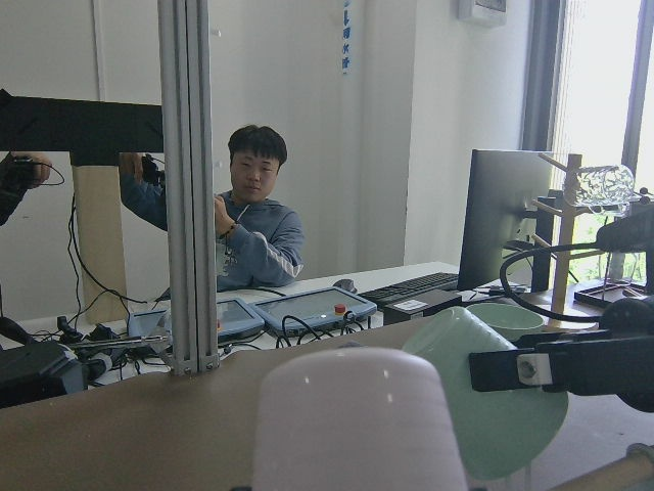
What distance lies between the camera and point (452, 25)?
248.9 centimetres

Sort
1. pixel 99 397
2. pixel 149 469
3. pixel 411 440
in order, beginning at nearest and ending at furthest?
pixel 411 440 → pixel 149 469 → pixel 99 397

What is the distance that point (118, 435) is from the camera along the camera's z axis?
56.7 centimetres

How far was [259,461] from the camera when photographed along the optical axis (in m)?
0.128

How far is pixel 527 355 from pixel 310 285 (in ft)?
4.365

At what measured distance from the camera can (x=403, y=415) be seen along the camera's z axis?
124mm

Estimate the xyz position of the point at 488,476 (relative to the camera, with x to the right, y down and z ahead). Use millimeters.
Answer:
(99, 139, 290)

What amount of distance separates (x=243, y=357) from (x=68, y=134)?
736mm

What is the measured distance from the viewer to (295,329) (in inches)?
44.25

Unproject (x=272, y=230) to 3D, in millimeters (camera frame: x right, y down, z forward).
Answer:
(-197, -63, 1697)

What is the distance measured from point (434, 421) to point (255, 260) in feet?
4.605

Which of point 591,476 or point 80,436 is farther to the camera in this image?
point 80,436

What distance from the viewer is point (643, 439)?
56.8 cm

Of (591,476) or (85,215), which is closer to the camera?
(591,476)

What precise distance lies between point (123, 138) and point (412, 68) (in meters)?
1.649

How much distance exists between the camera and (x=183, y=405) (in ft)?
2.077

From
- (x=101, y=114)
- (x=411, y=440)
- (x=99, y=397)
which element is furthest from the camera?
(x=101, y=114)

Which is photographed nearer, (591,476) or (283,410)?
(283,410)

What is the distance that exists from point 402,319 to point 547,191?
22.84 inches

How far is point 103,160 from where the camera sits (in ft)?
3.806

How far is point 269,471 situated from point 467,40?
2829mm

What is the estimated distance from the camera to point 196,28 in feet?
2.093

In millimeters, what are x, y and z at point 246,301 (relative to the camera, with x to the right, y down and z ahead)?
(-235, 154, 1384)
